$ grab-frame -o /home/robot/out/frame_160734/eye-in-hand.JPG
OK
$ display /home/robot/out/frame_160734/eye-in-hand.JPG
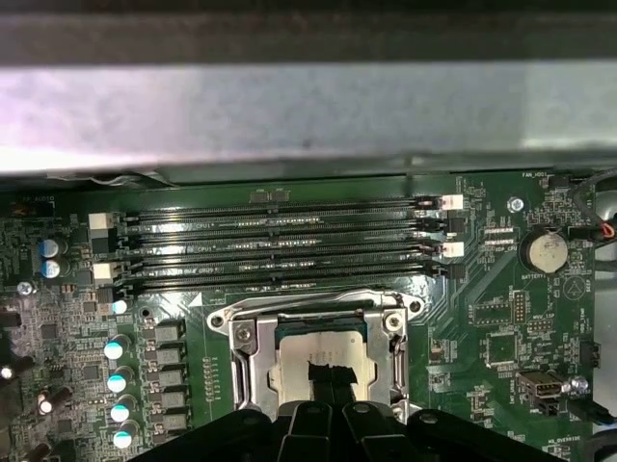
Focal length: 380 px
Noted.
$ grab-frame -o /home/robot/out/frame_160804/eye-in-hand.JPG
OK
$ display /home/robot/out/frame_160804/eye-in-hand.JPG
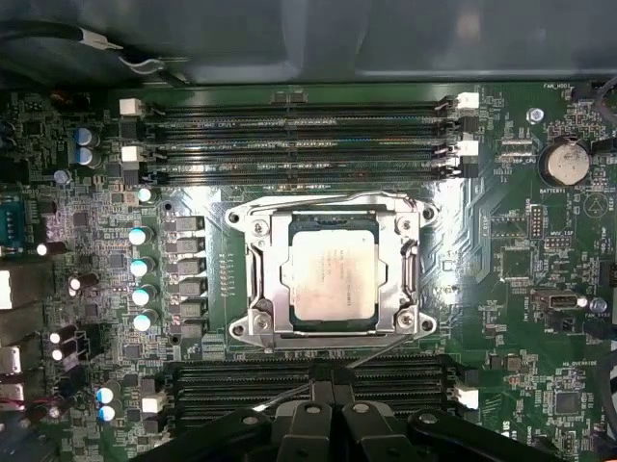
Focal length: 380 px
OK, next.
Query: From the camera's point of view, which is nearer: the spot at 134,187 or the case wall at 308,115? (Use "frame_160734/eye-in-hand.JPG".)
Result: case wall at 308,115
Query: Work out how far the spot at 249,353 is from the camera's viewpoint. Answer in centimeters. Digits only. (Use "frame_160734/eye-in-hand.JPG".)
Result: 17.9
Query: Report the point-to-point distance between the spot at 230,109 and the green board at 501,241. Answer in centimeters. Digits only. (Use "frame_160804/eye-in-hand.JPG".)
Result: 14.8
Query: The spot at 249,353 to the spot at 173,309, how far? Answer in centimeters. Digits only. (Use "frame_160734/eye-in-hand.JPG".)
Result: 4.1
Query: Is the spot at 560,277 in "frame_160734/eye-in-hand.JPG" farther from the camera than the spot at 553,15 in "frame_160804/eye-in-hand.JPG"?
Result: yes
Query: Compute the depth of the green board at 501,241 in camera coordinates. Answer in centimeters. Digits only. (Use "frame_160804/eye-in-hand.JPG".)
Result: 19.1
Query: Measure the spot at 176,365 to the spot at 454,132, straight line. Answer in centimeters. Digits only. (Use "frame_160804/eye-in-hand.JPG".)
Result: 17.5
